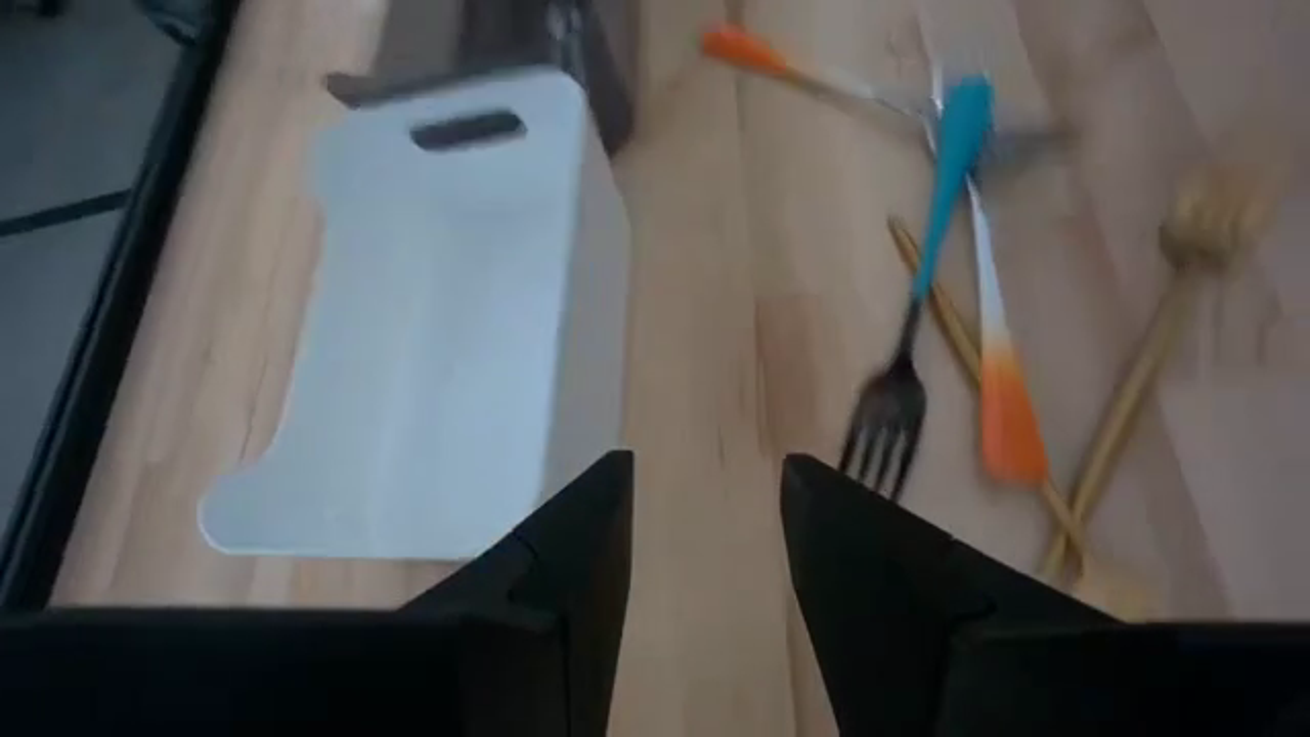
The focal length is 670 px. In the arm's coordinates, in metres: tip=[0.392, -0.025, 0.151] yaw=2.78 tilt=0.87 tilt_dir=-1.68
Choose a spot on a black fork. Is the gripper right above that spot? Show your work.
Black fork: pixel (889, 412)
Where the gripper would land: (814, 616)
Offset right in the picture ≈ 0.038 m
Offset up in the picture ≈ 0.072 m
Picture right, in the arm's axes = (cos(yaw), sin(yaw)) = (cos(2.78), sin(2.78)) = (-0.935, 0.354)
Picture up, in the arm's axes = (-sin(yaw), cos(yaw)) = (-0.354, -0.935)
Move = offset right × picture right + offset up × picture up = 0.038 × (-0.935, 0.354) + 0.072 × (-0.354, -0.935) = (-0.061, -0.054) m
New position = tip + move = (0.392, -0.025) + (-0.061, -0.054) = (0.331, -0.079) m
Length of the move = √((-0.061)² + (-0.054)²) = 0.081 m
Lined up (within 0.02 m)? 0.081 ≥ 0.02, so no
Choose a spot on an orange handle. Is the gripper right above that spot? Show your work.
Orange handle: pixel (729, 44)
Where the gripper would land: (814, 616)
Offset right in the picture ≈ -0.009 m
Offset up in the picture ≈ 0.290 m
Picture right, in the arm's axes = (cos(yaw), sin(yaw)) = (cos(2.78), sin(2.78)) = (-0.935, 0.354)
Picture up, in the arm's axes = (-sin(yaw), cos(yaw)) = (-0.354, -0.935)
Move = offset right × picture right + offset up × picture up = -0.009 × (-0.935, 0.354) + 0.290 × (-0.354, -0.935) = (-0.094, -0.274) m
New position = tip + move = (0.392, -0.025) + (-0.094, -0.274) = (0.298, -0.299) m
Length of the move = √((-0.094)² + (-0.274)²) = 0.290 m
Lined up (within 0.02 m)? 0.290 ≥ 0.02, so no
